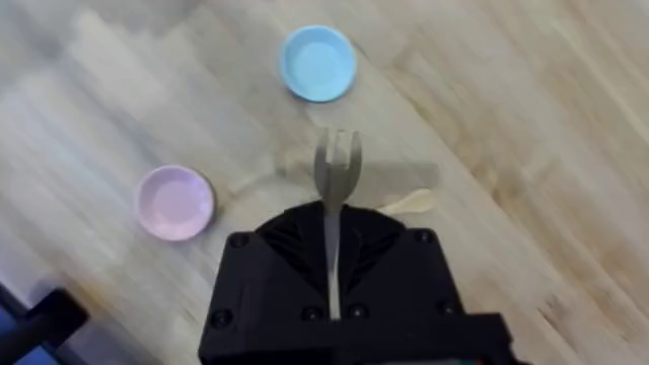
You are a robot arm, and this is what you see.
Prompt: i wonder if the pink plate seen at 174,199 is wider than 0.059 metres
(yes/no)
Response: yes

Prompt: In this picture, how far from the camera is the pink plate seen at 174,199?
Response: 391 millimetres

